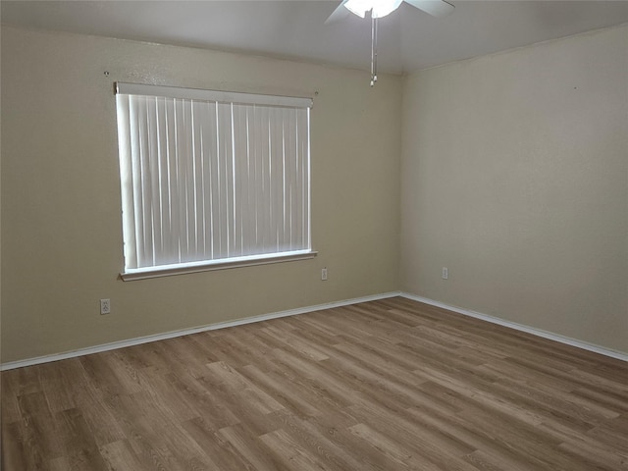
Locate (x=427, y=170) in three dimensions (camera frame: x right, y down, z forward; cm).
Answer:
(112, -65, 499)

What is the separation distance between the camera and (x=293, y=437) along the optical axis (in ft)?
8.36

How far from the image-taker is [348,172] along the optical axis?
4.90 meters

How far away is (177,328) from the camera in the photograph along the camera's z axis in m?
4.09

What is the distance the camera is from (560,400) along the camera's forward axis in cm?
292

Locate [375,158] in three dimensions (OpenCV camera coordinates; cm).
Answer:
(62, -78, 507)

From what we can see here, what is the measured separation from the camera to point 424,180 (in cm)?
503

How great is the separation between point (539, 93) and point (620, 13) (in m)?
0.78

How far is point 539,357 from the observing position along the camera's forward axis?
358cm

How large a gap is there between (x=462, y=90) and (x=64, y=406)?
3.97 metres

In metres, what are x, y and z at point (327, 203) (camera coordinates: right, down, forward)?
(0.13, -0.30, 4.80)

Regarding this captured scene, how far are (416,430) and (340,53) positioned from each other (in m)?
3.17

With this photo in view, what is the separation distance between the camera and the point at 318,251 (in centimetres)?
480

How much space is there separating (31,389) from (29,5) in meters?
2.35

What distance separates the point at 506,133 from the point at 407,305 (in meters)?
1.85

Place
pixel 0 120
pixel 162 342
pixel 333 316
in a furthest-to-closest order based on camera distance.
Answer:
pixel 333 316, pixel 162 342, pixel 0 120

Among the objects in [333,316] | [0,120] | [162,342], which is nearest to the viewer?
[0,120]

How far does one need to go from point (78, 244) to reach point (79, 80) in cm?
115

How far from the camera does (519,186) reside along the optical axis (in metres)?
4.15

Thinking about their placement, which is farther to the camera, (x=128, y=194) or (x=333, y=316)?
(x=333, y=316)

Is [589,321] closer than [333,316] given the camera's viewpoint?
Yes

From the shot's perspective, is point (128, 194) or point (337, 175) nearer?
point (128, 194)

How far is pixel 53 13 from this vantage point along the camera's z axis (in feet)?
10.4
